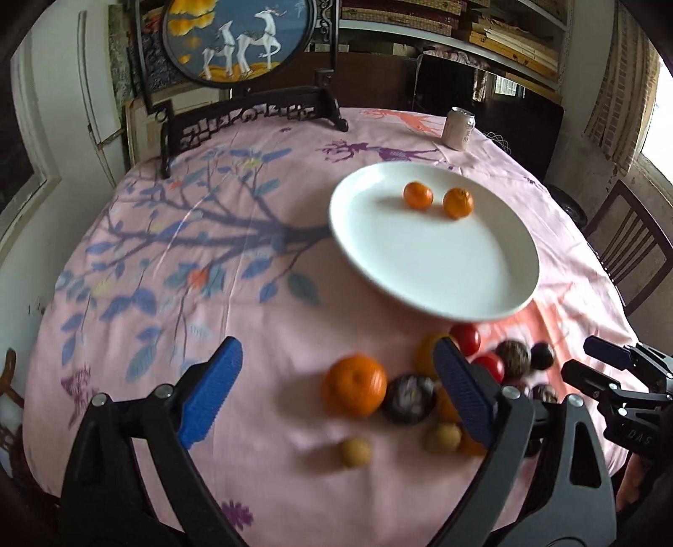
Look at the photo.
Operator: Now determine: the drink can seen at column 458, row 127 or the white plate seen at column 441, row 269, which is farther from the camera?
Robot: The drink can.
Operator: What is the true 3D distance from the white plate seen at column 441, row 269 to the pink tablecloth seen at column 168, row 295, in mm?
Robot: 283 mm.
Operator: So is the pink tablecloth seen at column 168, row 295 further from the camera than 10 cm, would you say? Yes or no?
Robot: Yes.
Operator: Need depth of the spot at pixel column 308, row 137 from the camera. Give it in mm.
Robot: 459 mm.
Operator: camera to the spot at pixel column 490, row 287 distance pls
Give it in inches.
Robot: 9.4 in.
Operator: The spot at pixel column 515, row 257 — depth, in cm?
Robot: 25.7 cm.
